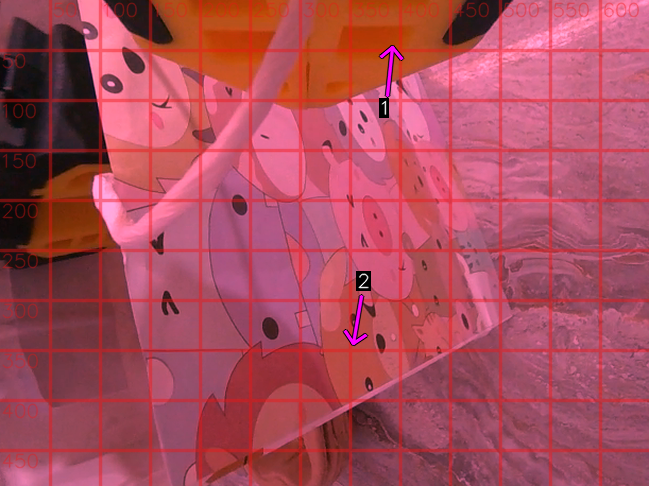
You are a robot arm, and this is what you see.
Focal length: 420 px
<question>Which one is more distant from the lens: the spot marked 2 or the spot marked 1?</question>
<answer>That would be the spot marked 2.</answer>
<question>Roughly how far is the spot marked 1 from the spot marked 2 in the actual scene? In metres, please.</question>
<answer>Estimated: 0.105 m.</answer>
